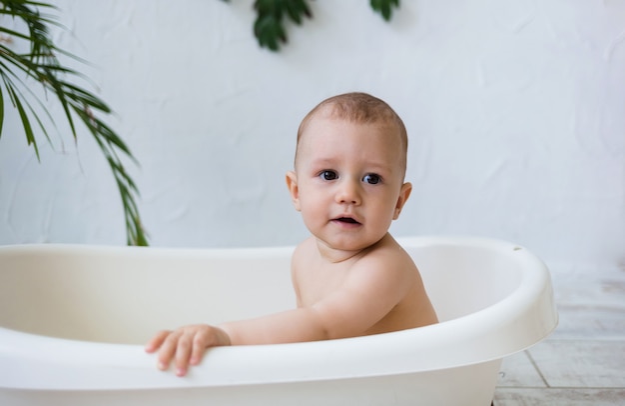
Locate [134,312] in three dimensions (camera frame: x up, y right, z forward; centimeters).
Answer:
(-21, -34, 138)

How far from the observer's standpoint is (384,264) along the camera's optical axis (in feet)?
3.26

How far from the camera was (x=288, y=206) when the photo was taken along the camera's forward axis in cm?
213

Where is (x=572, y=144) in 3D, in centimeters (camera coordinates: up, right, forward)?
(17, 76, 210)

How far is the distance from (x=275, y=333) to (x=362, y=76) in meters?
1.28

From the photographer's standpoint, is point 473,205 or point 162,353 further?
point 473,205

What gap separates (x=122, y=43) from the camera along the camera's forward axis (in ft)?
6.59

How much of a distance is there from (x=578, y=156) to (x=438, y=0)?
617 mm

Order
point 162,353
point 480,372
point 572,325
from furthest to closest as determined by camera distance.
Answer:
point 572,325, point 480,372, point 162,353

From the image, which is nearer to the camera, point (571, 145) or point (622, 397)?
point (622, 397)

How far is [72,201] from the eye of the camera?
6.97 feet

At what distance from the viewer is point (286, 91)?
2.04m

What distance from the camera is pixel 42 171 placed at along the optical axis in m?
2.09

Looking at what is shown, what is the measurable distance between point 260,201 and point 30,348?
138 cm

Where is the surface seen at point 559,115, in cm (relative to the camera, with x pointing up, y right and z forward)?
(25, 71, 208)

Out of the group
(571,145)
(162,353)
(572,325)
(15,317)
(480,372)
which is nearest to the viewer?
(162,353)

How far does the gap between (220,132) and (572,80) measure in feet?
3.35

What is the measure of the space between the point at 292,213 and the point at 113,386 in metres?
1.42

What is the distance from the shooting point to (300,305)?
118 cm

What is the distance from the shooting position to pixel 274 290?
142 centimetres

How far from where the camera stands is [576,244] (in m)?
2.18

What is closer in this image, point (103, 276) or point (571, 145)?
point (103, 276)

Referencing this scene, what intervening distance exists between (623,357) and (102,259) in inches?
43.9
